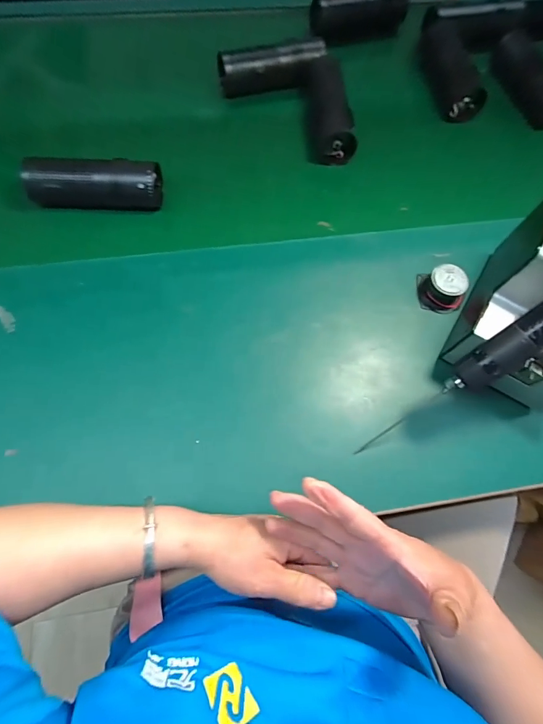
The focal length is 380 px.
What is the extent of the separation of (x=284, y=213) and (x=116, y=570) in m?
0.464

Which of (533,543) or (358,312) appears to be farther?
(533,543)

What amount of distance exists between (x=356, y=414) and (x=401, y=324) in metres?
0.134

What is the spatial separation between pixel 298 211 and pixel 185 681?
0.510 m

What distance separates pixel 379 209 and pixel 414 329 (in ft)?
0.610

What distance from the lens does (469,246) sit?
1.624ft

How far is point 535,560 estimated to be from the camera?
1014mm

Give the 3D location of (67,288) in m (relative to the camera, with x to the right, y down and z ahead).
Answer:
(-0.246, -0.088, 0.455)

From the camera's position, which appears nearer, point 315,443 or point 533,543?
point 315,443

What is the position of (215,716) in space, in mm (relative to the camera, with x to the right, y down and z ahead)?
(-28, 176, 187)

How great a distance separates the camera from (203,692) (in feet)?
0.634

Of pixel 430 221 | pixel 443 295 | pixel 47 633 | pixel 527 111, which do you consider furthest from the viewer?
pixel 47 633

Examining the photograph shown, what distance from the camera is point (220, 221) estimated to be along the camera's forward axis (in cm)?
54.2

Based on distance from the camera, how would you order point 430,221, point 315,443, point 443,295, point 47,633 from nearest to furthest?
point 315,443
point 443,295
point 430,221
point 47,633

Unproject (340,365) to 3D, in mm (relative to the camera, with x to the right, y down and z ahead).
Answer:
(81, 4, 444)

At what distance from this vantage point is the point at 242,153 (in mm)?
570

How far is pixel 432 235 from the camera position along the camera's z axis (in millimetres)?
502

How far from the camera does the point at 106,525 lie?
27.3 centimetres

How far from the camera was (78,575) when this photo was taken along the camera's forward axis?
0.256 metres

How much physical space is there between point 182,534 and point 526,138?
775mm

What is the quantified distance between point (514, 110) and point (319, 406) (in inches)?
24.39

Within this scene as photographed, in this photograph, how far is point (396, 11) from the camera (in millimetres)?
662
